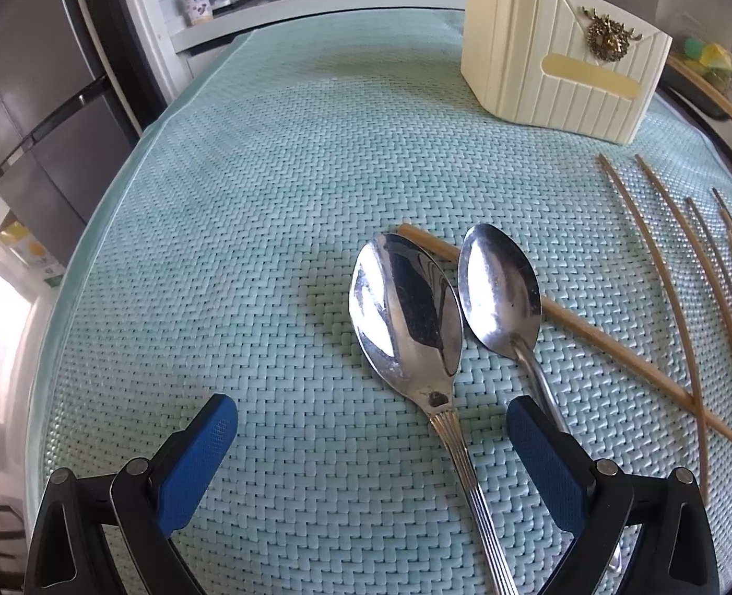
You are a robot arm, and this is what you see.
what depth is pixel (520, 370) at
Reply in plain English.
In this image, the depth of pixel (520, 370) is roughly 11.9 cm.
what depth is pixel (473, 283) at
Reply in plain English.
In this image, the depth of pixel (473, 283) is roughly 12.6 cm.
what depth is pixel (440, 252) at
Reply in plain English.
In this image, the depth of pixel (440, 252) is roughly 14.9 cm.
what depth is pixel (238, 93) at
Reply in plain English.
In this image, the depth of pixel (238, 93) is roughly 27.7 cm.
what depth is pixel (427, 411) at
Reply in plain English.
In this image, the depth of pixel (427, 411) is roughly 11.2 cm.
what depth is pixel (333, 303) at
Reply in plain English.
In this image, the depth of pixel (333, 303) is roughly 14.2 cm.
